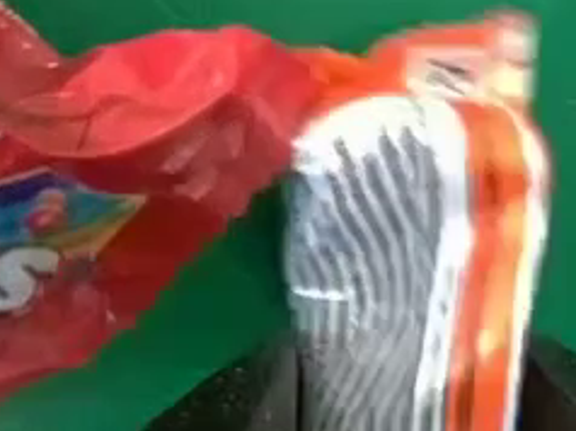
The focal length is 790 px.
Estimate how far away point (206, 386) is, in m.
0.086
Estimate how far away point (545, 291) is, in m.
0.126
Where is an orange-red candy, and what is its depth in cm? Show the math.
Location: (417, 345)
Edge pixels: (291, 309), (531, 309)
Size in the image = 531 - 291 = 240 px
Actual size ≈ 3.0 cm
Distance from the camera = focal length · actual size / size in the image = 790 · 3.0 / 240 = 9.9 cm
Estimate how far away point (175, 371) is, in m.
0.111
